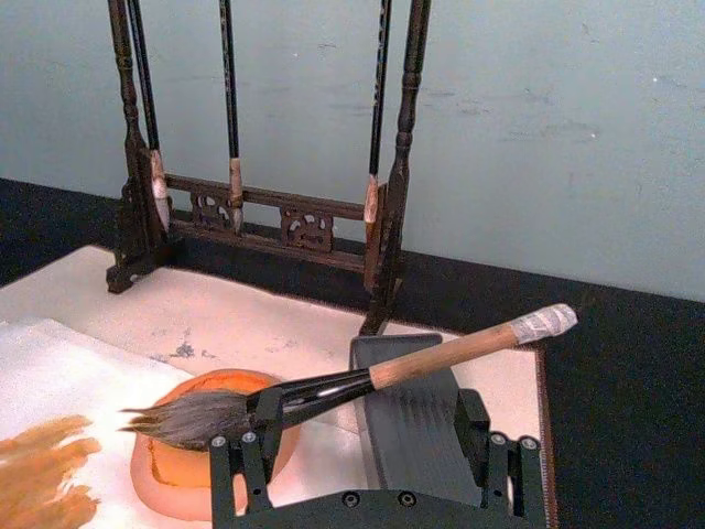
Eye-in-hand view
The estimated depth of the brush at (x=332, y=388) from the camera is 24.3 centimeters.
The spot at (x=434, y=118) lies at roughly 45.7 centimeters from the camera.
In this photo, of the inkstone at (x=413, y=423) and the spot at (x=106, y=67), the one closer to the camera is the inkstone at (x=413, y=423).
From the viewpoint, the spot at (x=605, y=87) is farther than the spot at (x=72, y=487) by approximately 15.9 centimeters.
The actual distance between the spot at (x=72, y=487) and the brush at (x=332, y=388) is close to 15.3 centimeters.
From the viewpoint of this photo, the spot at (x=116, y=494) is 23.5 centimeters away.
Looking at the spot at (x=675, y=443) and the spot at (x=521, y=240), the one further back is the spot at (x=521, y=240).
As the crow flies, the inkstone at (x=413, y=423) to the spot at (x=521, y=240) is 31.2 centimeters.
